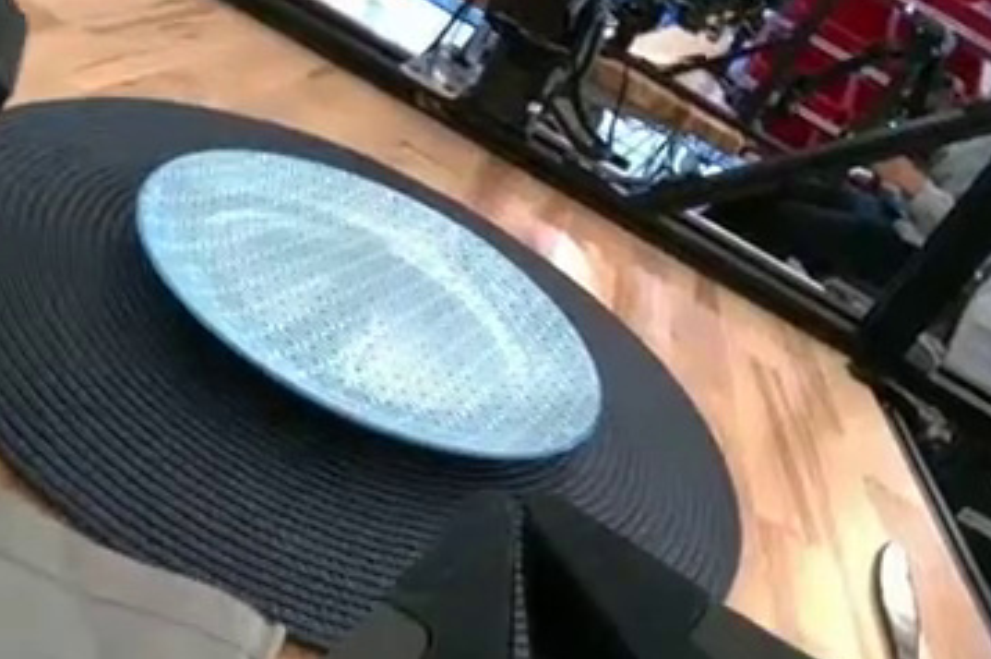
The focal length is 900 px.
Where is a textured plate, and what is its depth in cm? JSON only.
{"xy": [364, 300], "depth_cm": 39.4}
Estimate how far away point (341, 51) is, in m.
0.714
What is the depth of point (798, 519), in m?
0.452
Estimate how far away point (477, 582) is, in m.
0.078
